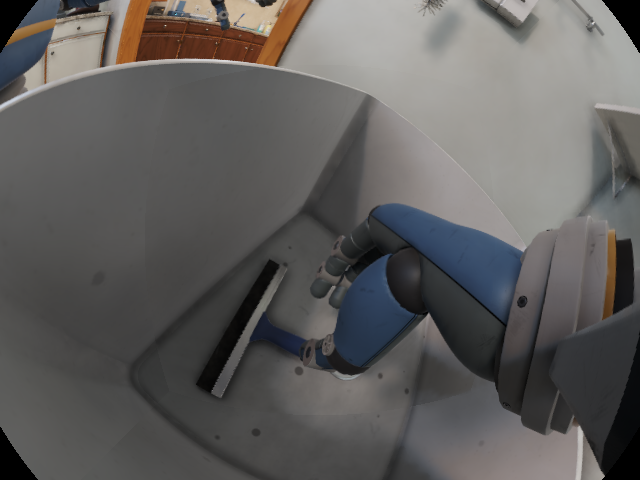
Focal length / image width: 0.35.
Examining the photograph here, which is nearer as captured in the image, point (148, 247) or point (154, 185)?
point (154, 185)

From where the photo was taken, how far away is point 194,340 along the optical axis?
0.845ft

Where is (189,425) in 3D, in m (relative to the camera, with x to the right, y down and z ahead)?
(-0.166, 0.236, 0.179)

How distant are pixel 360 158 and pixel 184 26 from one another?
246.2cm

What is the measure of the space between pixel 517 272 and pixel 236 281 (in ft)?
1.194

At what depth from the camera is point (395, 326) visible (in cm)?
11.1

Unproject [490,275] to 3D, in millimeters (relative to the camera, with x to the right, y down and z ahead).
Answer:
(62, 13, 64)

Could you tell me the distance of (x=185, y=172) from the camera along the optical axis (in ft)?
0.435

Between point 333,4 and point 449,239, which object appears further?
point 333,4

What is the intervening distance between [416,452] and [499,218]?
0.477m

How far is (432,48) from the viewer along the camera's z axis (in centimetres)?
32.2

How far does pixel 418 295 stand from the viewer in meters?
0.102

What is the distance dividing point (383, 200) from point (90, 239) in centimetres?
47.3

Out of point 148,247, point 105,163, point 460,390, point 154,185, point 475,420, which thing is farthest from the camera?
point 460,390

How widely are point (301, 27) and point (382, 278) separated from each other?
2.161 ft

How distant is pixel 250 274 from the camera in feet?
1.217

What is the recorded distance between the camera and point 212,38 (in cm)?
153.2

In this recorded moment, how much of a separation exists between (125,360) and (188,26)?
2.676m

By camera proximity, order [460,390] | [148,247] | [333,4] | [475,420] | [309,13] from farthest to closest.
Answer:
[309,13] → [333,4] → [460,390] → [475,420] → [148,247]

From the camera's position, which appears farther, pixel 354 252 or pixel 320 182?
pixel 320 182

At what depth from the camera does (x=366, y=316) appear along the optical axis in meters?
0.117

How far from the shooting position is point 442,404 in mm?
280

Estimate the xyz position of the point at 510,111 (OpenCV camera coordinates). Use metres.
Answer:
(0.431, -0.291, 0.312)
